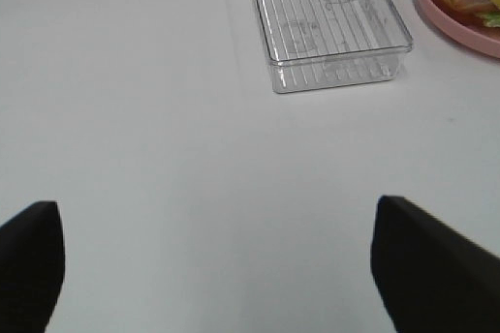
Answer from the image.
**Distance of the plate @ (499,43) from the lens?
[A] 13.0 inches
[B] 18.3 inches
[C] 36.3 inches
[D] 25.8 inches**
[B]

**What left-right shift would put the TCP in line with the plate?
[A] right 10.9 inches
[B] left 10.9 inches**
[A]

